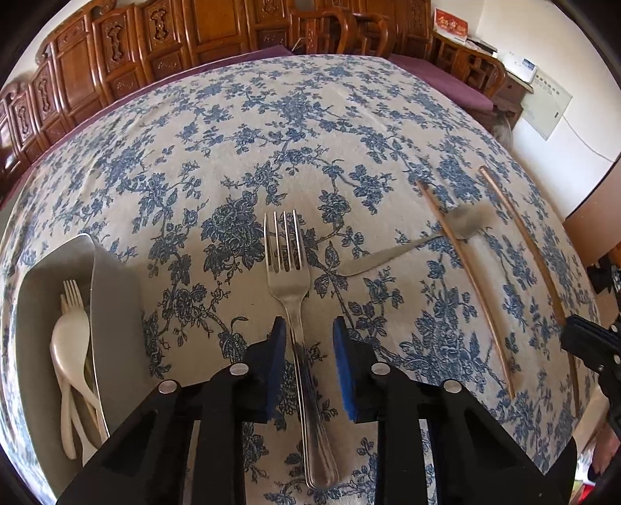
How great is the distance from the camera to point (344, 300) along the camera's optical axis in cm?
14.8

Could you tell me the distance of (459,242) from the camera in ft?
0.565

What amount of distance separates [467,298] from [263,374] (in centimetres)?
15.4

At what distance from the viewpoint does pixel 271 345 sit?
93 mm

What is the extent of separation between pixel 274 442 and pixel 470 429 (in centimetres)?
10.6

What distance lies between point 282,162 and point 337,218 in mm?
79

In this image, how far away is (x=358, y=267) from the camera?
0.158m

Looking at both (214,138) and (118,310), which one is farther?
(214,138)

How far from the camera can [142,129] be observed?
243mm

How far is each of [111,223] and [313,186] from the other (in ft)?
0.645

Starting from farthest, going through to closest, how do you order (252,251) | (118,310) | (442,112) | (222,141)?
1. (442,112)
2. (222,141)
3. (252,251)
4. (118,310)

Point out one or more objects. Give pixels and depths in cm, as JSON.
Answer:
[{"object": "counter", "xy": [310, 136], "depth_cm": 22.3}, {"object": "fork", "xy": [294, 310], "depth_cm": 14.4}, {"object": "tray", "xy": [116, 295], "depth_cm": 10.9}]

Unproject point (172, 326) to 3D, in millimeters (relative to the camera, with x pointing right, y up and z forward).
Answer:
(-90, -41, 135)

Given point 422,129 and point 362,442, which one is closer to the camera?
point 362,442

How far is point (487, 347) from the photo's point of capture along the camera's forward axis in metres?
0.133

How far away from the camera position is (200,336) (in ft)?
0.439

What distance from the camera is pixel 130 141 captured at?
0.760ft

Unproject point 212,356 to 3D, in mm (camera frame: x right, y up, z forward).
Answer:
(-59, -55, 129)
